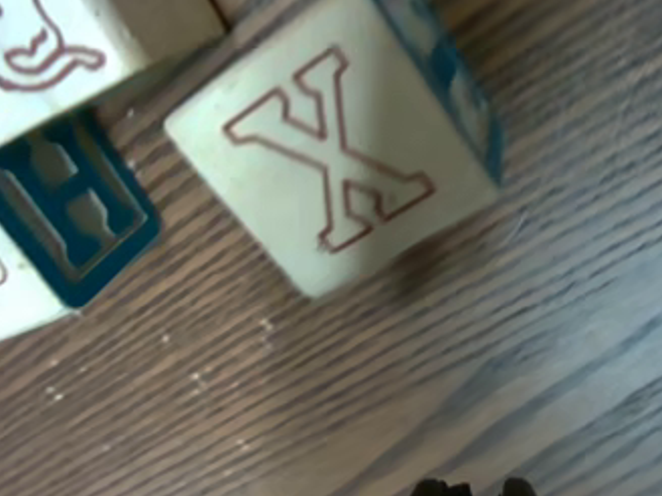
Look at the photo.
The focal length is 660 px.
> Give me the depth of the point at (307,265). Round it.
9 cm.
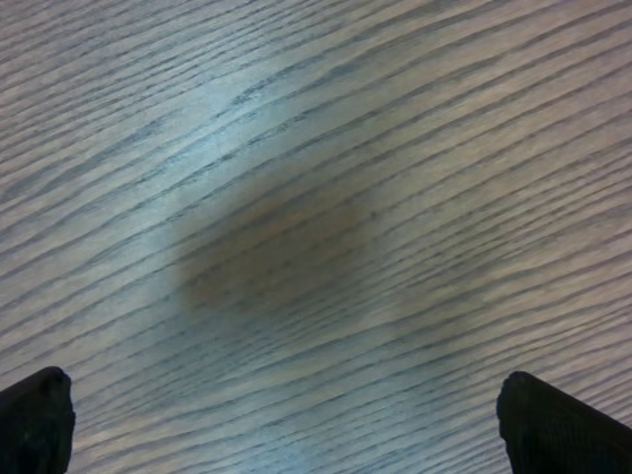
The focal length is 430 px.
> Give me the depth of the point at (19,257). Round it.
18 cm.
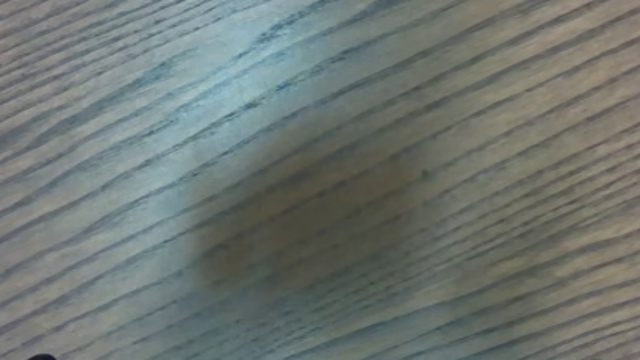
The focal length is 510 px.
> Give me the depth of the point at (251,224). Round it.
19 cm.
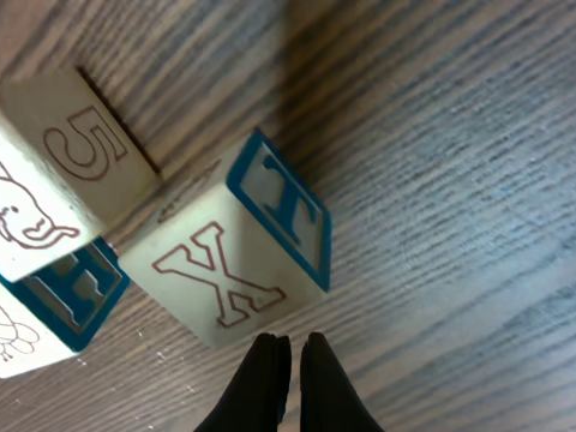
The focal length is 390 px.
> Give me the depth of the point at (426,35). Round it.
8 cm.
